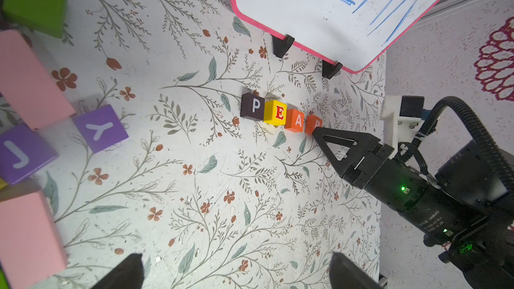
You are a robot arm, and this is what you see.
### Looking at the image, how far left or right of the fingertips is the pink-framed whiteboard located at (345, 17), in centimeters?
Approximately 15.4 cm right.

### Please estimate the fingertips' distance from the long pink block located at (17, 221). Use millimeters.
Close to 162 mm.

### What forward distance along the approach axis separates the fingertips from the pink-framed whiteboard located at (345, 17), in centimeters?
Close to 27.9 cm.

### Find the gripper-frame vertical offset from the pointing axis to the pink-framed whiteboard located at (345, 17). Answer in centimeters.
It's 12.3 cm up in the gripper's frame.

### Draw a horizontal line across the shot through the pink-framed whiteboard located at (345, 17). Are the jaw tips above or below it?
The jaw tips appear below the pink-framed whiteboard located at (345, 17) in the shot.

